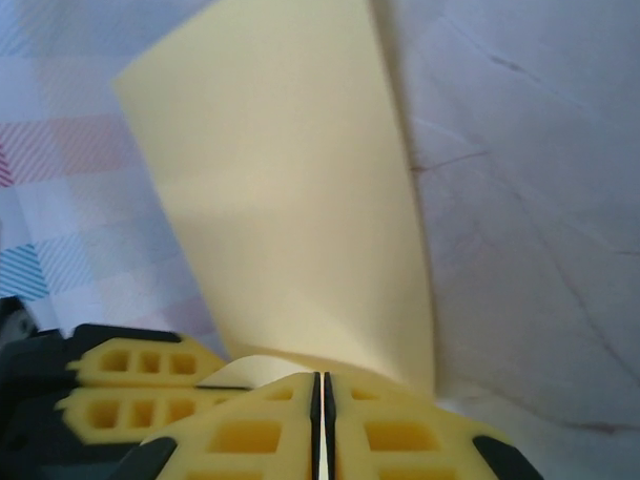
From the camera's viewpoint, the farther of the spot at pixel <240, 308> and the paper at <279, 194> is the spot at pixel <240, 308>.
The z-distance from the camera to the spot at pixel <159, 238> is 19.4cm.
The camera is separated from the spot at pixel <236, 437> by 7.1cm.
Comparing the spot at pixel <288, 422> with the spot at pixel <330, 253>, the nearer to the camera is the spot at pixel <288, 422>.
